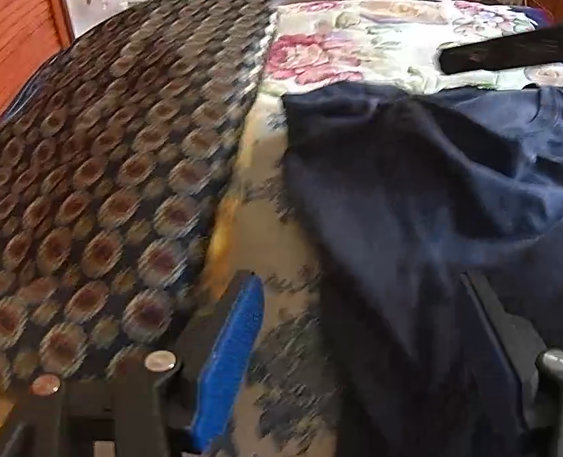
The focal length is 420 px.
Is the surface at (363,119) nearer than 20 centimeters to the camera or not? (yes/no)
no
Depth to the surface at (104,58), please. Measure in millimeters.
237
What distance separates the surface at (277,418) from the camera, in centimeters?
16.8
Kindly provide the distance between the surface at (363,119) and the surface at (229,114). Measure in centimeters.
10.5
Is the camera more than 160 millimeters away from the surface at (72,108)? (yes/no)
yes
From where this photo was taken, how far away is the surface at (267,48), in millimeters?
258
